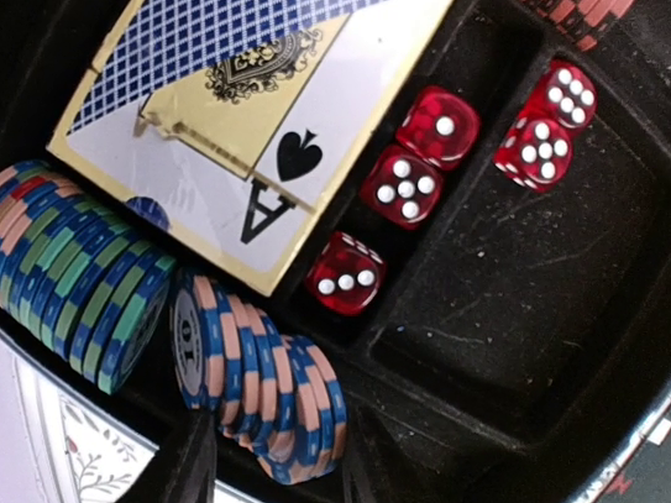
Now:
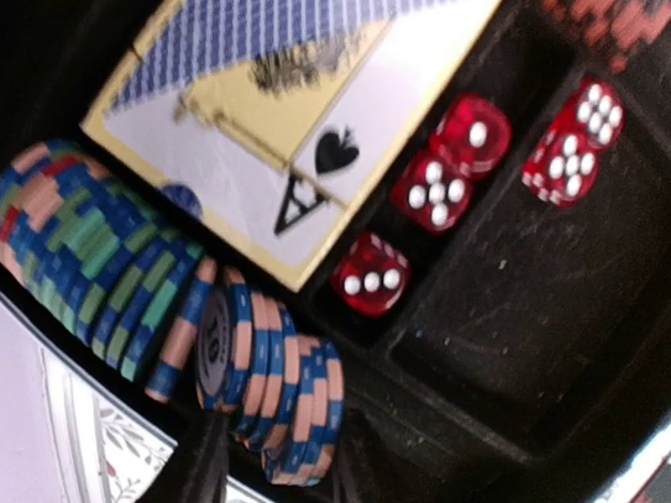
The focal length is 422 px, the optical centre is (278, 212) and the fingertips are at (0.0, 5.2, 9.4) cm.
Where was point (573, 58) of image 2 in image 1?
[541, 41]
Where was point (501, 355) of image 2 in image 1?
[486, 344]
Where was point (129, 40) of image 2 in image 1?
[88, 59]
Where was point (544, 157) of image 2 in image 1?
[516, 143]
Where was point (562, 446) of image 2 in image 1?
[555, 432]
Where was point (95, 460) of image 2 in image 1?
[61, 440]
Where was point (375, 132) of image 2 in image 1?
[337, 132]
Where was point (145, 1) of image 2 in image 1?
[100, 18]
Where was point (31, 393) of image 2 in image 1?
[3, 386]
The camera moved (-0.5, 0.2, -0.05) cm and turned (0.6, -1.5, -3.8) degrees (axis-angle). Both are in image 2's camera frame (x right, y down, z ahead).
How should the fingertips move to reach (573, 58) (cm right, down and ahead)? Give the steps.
Match in image 1: (541, 41)
Lens distortion: too large to triangulate
Estimated depth ~ 8.4 cm
Right of the camera ~ 7.5 cm
Down from the camera ~ -3.9 cm
Offset = (right, down, depth) - fingertips = (7.5, -3.9, 8.4) - (0.0, 5.2, 9.4) = (7.5, -9.1, -1.0) cm
Between the fingers? no
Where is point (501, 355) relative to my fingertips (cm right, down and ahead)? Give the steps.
Match in image 1: (486, 344)
Lens distortion: too large to triangulate
Estimated depth ~ 10.9 cm
Right of the camera ~ 6.7 cm
Down from the camera ~ 4.3 cm
Offset = (right, down, depth) - fingertips = (6.7, 4.3, 10.9) - (0.0, 5.2, 9.4) = (6.7, -0.9, 1.5) cm
Between the fingers? no
